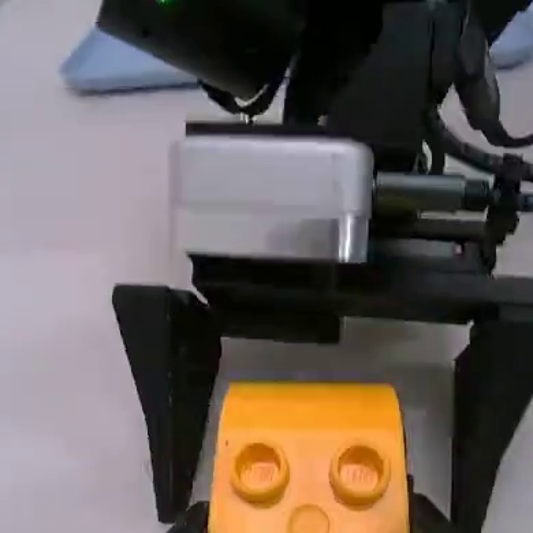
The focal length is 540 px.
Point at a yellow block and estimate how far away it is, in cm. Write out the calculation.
Location: (309, 472)
Edge pixels: (209, 518), (410, 518)
Span in the image = 410 − 209 = 201 px
True span ≈ 3.2 cm
Distance = focal length × true span ÷ span in the image = 540 × 3.2 ÷ 201 = 8.6 cm
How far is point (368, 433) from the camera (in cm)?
9.0
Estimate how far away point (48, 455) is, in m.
0.217
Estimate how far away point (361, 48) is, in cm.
18.3
